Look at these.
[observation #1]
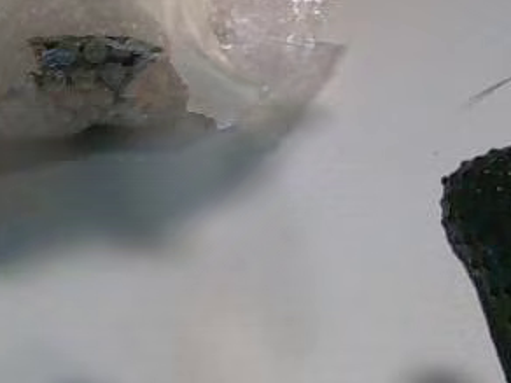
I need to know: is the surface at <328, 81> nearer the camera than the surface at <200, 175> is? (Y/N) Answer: N
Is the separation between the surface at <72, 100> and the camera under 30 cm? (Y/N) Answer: Y
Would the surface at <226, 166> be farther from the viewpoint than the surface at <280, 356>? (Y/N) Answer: Y
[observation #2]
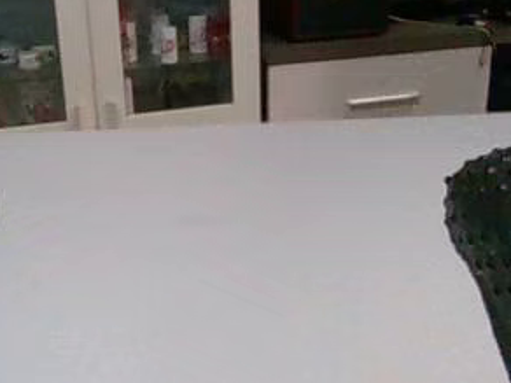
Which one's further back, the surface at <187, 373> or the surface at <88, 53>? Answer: surface at <88, 53>
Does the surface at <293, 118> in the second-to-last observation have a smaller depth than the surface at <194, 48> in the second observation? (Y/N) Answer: Y
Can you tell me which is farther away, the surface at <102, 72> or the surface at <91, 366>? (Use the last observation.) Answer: surface at <102, 72>
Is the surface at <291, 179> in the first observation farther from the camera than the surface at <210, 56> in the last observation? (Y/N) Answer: N
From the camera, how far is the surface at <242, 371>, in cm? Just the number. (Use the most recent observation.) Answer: 31.6
